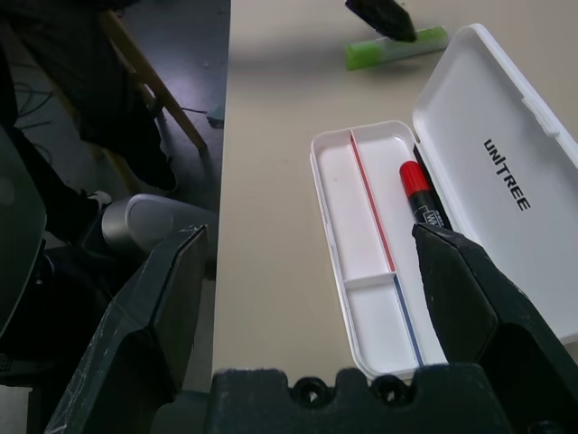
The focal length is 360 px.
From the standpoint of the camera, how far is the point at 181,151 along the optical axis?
136.6 centimetres

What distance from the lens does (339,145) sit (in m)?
0.312

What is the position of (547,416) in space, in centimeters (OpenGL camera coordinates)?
(5.0, -3.8, -6.7)

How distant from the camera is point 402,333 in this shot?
8.83 inches

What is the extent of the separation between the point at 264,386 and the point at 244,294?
0.196 meters

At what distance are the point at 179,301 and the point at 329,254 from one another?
18.2 cm

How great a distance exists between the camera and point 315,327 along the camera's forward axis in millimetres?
235

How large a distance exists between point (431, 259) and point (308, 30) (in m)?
0.381

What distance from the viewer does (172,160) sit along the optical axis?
134.8cm

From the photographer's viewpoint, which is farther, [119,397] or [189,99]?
[189,99]

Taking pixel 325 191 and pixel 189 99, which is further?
pixel 189 99

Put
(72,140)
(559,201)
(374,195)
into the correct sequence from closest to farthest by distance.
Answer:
(559,201) → (374,195) → (72,140)

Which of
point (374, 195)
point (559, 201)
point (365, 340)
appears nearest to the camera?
point (559, 201)

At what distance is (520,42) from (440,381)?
1.366 ft

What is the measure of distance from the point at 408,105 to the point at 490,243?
0.161 meters

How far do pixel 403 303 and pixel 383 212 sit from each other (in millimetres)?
72

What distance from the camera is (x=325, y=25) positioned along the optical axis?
0.412 meters

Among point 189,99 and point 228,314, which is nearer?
point 228,314

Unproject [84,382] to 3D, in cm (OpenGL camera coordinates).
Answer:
(-3.6, -3.0, -6.4)

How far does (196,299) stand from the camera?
4.21 inches

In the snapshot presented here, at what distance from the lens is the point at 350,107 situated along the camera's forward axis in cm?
33.7

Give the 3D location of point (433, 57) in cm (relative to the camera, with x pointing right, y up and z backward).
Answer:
(15.2, 16.3, -36.1)

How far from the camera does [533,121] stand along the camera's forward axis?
7.58 inches
